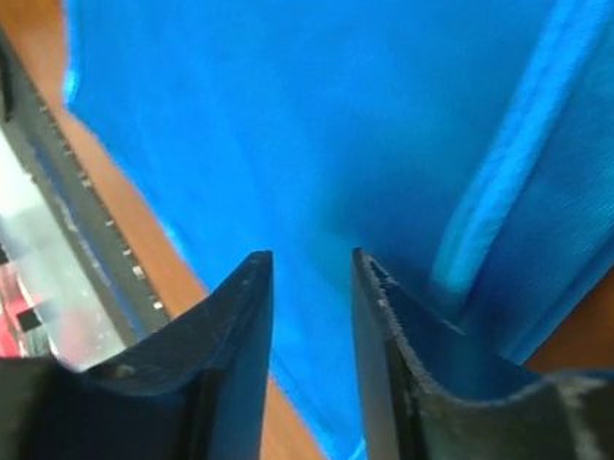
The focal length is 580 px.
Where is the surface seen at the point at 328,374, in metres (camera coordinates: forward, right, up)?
(0.199, 0.008, -0.049)

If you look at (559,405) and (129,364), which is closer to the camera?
(559,405)

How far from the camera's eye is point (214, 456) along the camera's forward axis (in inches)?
2.71

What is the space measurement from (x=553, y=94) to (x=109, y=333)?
43.7 cm

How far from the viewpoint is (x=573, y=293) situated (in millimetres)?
103

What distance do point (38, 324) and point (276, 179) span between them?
73.7cm

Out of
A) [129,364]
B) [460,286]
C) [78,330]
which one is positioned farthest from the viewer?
[78,330]

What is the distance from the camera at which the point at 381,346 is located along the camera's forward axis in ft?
0.290

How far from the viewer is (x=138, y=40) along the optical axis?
0.214 m

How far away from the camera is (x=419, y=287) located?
0.452 ft

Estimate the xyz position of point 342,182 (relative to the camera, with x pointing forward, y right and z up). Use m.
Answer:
(0.149, 0.009, 0.012)

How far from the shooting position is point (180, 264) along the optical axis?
28.9 cm

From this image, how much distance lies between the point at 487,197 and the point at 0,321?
110.2 centimetres

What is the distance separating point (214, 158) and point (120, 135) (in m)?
0.083

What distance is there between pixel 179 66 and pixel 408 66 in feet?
0.347

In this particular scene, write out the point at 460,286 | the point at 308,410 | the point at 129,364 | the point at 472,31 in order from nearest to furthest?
the point at 129,364 < the point at 472,31 < the point at 460,286 < the point at 308,410

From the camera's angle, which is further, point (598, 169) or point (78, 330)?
point (78, 330)

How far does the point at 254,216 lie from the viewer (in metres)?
0.196

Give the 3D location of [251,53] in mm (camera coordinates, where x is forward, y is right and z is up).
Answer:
(160, -16, 50)

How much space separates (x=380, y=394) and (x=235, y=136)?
0.382ft

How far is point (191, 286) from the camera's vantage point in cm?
28.9

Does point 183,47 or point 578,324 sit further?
point 183,47

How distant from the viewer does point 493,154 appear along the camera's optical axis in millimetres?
105
